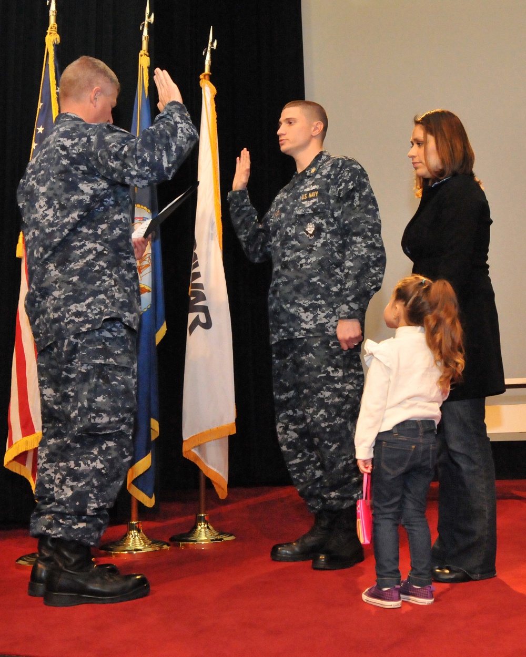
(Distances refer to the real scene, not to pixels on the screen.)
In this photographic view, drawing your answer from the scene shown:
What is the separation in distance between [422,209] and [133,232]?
42.3 inches

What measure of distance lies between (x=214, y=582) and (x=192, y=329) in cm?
127

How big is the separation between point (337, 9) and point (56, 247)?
3.75 meters

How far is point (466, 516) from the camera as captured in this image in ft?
7.63

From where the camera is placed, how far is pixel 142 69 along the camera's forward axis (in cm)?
337

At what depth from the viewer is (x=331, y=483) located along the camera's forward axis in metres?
2.67

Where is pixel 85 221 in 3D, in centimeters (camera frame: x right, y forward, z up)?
(-59, 229, 36)

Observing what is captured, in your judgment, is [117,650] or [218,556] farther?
[218,556]

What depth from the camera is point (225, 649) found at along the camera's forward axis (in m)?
1.75

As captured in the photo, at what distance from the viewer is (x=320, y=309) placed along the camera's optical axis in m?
2.70

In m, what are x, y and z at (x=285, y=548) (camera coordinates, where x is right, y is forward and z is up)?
(0.09, 2.70, -0.87)

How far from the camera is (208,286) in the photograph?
3.34 metres

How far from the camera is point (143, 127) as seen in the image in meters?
3.33

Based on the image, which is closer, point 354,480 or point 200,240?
point 354,480

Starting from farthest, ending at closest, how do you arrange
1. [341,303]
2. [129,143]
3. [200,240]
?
[200,240] > [341,303] > [129,143]

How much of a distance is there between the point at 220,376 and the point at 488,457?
1.38 metres

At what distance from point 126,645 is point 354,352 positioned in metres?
1.40

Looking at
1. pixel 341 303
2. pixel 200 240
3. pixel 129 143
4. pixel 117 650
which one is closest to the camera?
pixel 117 650

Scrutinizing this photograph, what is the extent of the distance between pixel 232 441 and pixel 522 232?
2.52m

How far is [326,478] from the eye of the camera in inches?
105

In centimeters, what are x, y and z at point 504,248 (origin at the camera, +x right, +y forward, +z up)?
(172, 488, 57)

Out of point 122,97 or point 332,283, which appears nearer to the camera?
point 332,283

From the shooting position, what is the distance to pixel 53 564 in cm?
220
